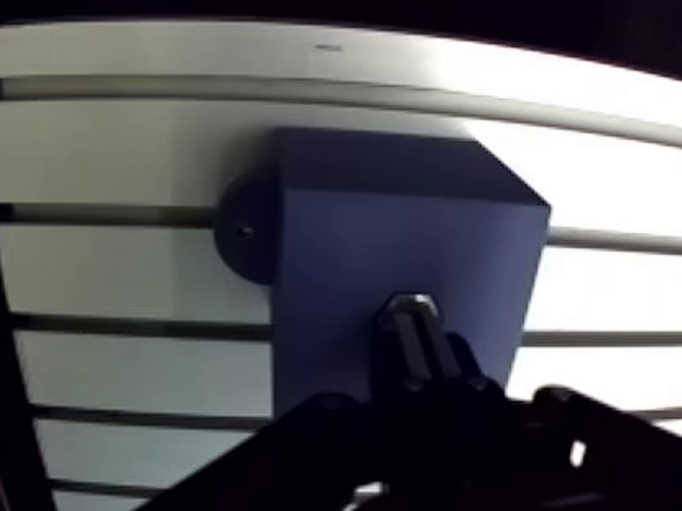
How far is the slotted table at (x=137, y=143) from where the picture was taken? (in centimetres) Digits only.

22.0

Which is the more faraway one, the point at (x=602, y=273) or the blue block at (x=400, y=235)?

point at (x=602, y=273)

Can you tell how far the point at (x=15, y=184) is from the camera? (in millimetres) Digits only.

219

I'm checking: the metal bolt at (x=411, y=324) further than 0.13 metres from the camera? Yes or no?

Yes.

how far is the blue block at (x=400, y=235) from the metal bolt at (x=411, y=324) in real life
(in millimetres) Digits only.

24

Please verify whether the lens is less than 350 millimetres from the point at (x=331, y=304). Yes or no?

Yes.

